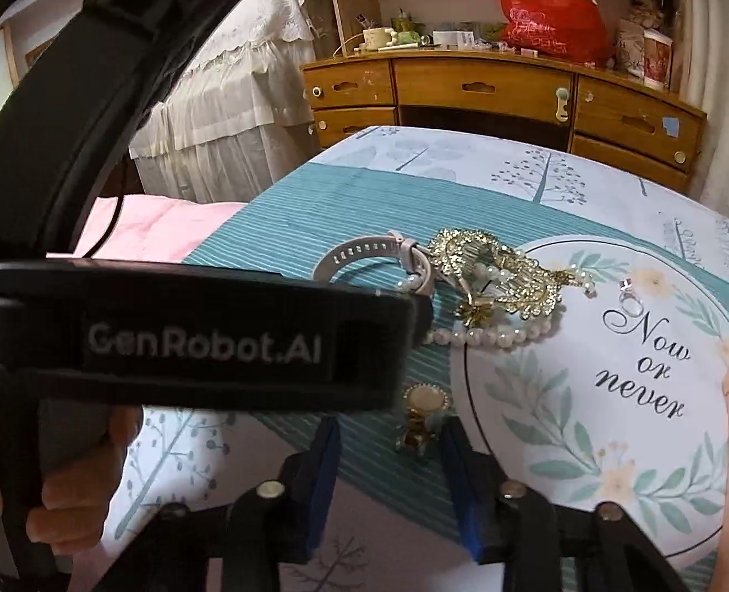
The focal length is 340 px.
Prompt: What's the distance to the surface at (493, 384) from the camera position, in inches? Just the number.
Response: 5.3

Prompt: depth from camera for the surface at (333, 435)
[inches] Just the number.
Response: 4.2

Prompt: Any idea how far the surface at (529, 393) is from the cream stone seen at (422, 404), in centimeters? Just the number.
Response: 4.7

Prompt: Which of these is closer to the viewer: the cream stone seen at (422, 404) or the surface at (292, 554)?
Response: surface at (292, 554)

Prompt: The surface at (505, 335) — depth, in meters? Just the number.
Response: 0.145

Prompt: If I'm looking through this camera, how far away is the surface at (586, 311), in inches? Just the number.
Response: 5.9

